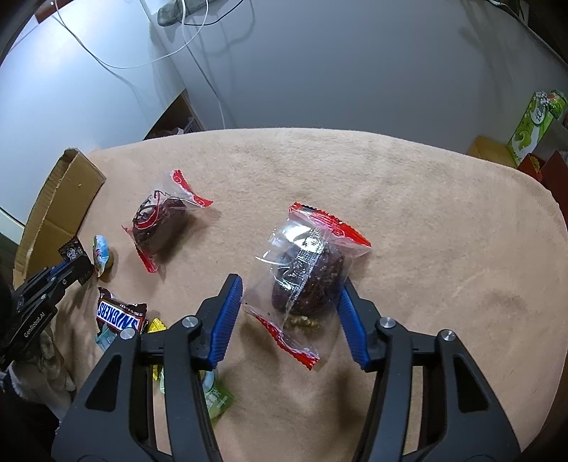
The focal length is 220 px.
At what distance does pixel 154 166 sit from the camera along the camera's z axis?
20.7cm

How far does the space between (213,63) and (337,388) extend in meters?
0.736

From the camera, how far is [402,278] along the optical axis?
0.387 feet

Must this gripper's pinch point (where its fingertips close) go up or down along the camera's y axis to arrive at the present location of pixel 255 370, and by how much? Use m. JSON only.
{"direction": "down", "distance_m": 0.051}

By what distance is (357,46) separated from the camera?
0.369 metres

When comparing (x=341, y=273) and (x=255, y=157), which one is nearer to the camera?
(x=341, y=273)

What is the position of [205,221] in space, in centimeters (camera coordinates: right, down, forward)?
(-6.2, -0.2, 16.1)

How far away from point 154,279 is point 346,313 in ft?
0.473

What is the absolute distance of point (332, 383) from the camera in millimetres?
99

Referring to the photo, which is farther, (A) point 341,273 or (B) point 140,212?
(B) point 140,212

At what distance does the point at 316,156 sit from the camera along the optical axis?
16.8 cm

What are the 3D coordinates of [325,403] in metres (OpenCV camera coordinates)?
(0.023, 0.103, 0.094)

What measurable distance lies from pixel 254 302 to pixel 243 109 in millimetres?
697

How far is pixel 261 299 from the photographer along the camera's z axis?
0.345ft

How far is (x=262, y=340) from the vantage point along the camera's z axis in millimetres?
118

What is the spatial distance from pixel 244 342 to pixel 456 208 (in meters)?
0.175

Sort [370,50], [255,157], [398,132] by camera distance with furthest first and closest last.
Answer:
1. [398,132]
2. [370,50]
3. [255,157]

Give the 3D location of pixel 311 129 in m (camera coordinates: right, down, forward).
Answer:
(0.024, -0.086, 0.185)

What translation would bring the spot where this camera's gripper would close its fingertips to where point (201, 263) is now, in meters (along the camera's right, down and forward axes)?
(-0.061, -0.009, 0.018)

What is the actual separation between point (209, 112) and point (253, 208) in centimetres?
70.3

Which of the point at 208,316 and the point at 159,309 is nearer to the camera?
the point at 208,316

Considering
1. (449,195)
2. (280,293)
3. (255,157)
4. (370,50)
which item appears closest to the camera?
(280,293)

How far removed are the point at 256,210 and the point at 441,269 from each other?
0.444ft

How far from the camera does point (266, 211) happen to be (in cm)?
15.5

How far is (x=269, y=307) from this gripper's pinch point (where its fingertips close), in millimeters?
29

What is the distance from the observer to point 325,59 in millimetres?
430

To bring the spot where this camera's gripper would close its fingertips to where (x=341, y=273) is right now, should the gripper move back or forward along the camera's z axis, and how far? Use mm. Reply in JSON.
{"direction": "back", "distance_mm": 26}
